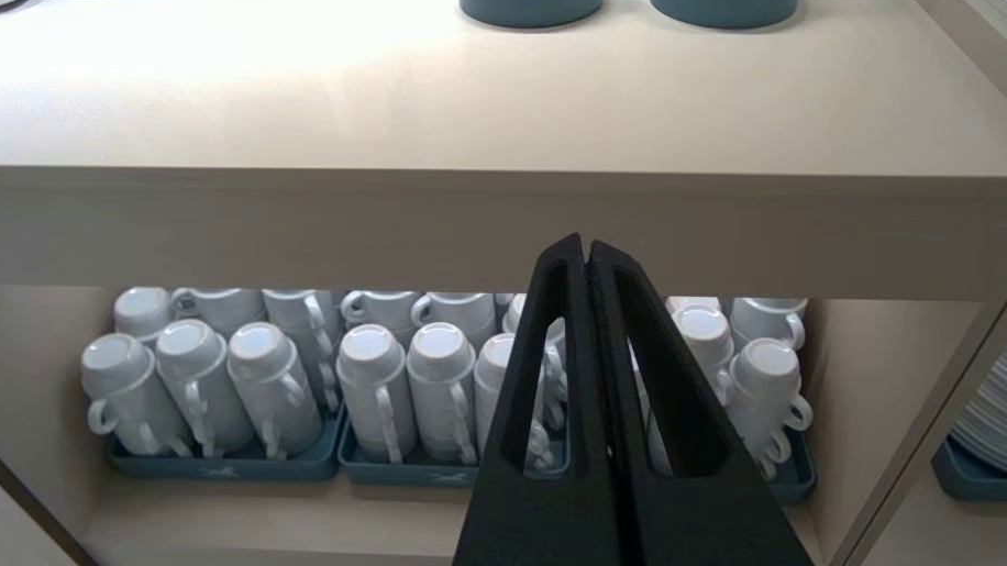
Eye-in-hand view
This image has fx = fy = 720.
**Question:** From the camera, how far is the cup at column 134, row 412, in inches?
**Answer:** 30 inches.

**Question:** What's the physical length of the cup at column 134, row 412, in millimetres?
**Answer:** 144 millimetres.

